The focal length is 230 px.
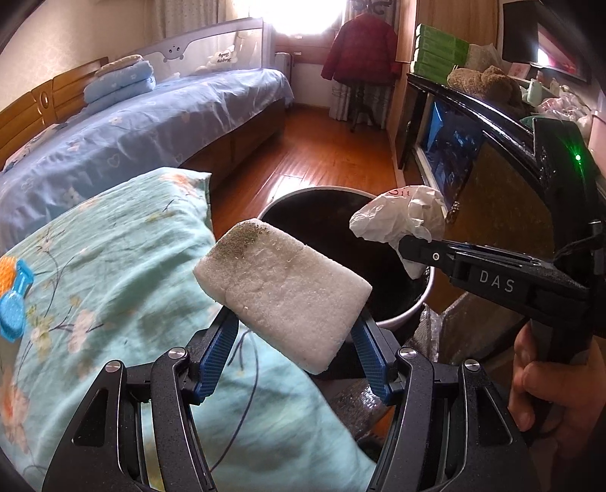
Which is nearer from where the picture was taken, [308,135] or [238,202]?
[238,202]

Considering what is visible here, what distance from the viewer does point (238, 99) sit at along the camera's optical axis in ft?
2.907

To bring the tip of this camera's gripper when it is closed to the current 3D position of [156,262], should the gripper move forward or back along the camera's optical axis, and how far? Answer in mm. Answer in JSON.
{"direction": "forward", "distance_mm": 47}

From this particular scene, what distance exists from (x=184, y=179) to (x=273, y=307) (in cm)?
28.7

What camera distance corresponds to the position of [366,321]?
9.5cm

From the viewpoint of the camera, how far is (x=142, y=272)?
0.557 ft

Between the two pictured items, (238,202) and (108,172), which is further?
(238,202)

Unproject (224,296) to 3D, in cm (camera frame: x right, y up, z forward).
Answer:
(-3.0, -2.1, 10.0)

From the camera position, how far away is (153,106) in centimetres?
53.0

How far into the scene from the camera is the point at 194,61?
139.2cm

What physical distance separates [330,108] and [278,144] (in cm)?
111.3

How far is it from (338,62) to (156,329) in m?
2.164

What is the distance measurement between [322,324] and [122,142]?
641 mm

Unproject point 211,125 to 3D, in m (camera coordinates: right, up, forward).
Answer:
(-0.305, 0.470, 0.763)

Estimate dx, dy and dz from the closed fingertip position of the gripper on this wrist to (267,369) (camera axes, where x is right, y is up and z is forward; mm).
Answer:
(-16, -43, 6)

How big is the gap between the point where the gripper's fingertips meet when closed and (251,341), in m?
0.047

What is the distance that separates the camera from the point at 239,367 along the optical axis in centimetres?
13.0

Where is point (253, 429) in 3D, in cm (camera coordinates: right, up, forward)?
(-2.1, -10.1, 10.2)

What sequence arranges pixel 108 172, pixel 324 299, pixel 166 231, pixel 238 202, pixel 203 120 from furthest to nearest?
pixel 238 202
pixel 203 120
pixel 108 172
pixel 166 231
pixel 324 299

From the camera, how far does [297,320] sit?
3.71 inches

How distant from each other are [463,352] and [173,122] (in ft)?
3.087

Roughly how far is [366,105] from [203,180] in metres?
2.130

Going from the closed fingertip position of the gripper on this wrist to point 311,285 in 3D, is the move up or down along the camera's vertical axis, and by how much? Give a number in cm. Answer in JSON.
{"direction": "up", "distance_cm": 1.9}

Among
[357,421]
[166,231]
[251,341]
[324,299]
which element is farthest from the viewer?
[357,421]

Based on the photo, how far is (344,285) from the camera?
103 mm

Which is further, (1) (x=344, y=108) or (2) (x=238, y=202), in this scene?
(1) (x=344, y=108)

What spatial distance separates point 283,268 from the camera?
0.351 ft
